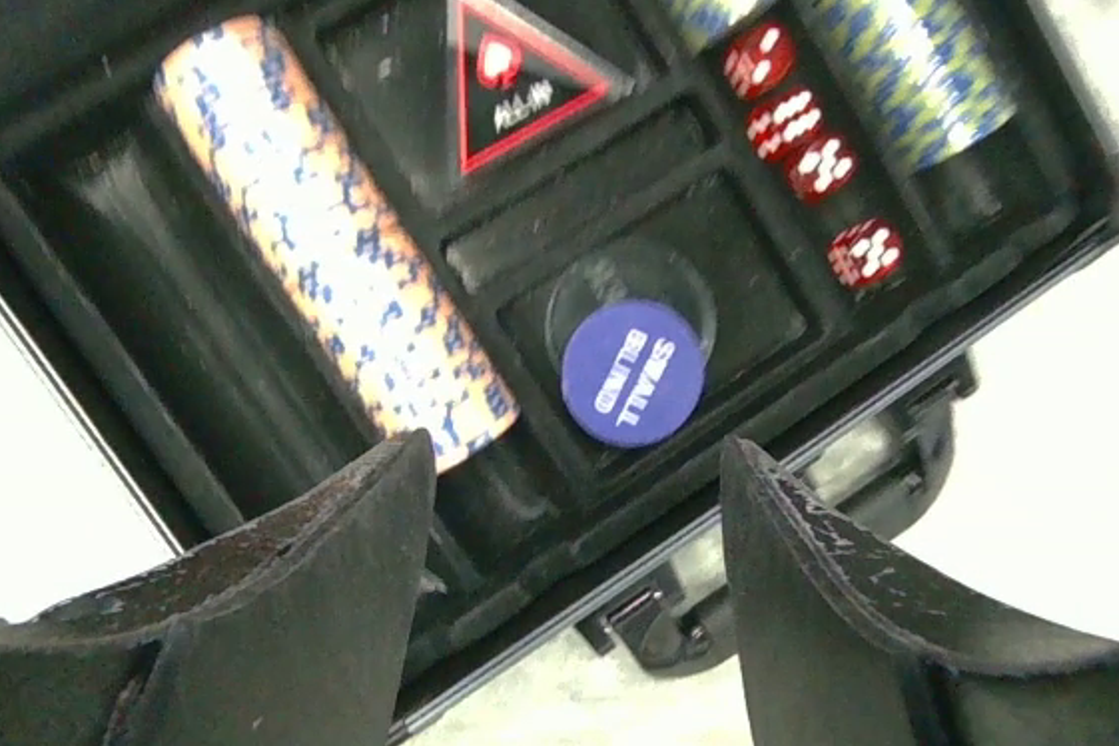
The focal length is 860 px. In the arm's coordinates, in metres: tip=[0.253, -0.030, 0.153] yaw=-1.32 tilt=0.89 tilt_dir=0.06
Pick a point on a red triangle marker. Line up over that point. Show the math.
Red triangle marker: pixel (533, 78)
Where the gripper would land: (508, 404)
Offset right in the picture ≈ 0.011 m
Offset up in the picture ≈ 0.106 m
Picture right, in the arm's axes = (cos(yaw), sin(yaw)) = (cos(-1.32), sin(-1.32)) = (0.248, -0.969)
Picture up, in the arm's axes = (-sin(yaw), cos(yaw)) = (0.969, 0.248)
Move = offset right * picture right + offset up * picture up = 0.011 * (0.248, -0.969) + 0.106 * (0.969, 0.248) = (0.105, 0.016) m
Goal = tip + move = (0.253, -0.030) + (0.105, 0.016) = (0.358, -0.014) m
Distance to move = sqrt(0.105^2 + 0.016^2) = 0.106 m
Lined up before moving (within 0.02 m)? 0.106 >= 0.02, so no
